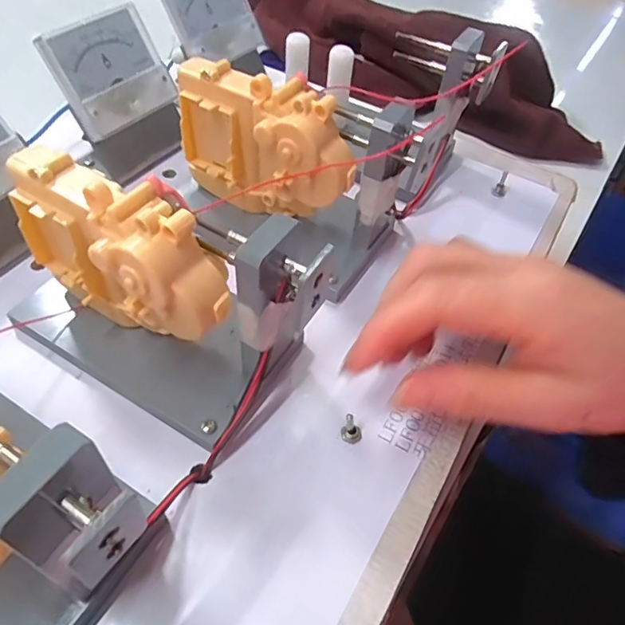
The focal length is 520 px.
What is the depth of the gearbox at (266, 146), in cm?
26.4
